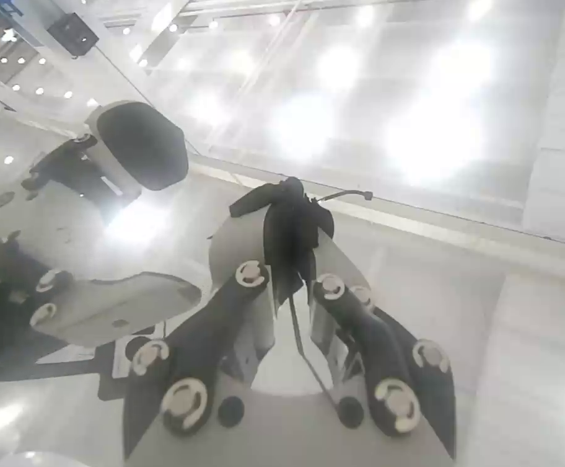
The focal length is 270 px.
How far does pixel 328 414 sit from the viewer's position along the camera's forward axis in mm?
67

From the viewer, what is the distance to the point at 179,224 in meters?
4.506

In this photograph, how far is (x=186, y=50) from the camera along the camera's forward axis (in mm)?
5159

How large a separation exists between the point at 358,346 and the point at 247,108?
14.563 ft

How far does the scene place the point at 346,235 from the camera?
122.00 inches

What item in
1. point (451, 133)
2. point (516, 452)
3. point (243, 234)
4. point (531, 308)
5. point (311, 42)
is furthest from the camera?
point (311, 42)

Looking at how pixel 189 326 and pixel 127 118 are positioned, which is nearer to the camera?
pixel 189 326

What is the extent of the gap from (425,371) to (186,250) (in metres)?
4.410

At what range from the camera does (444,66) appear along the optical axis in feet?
10.172

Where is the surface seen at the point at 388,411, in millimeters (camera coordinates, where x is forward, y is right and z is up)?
(63, 24, -39)

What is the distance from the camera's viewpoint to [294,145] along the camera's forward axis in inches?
135.28

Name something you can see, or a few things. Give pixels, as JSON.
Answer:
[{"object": "strap", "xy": [296, 321]}]

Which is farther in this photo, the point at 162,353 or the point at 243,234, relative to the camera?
the point at 243,234

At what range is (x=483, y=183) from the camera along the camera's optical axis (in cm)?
253.9

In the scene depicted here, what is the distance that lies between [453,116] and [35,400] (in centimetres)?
605.2

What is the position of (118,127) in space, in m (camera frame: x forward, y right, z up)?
(0.179, -0.104, 0.069)

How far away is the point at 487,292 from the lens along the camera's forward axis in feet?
7.746

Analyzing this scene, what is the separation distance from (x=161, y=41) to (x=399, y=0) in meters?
4.258
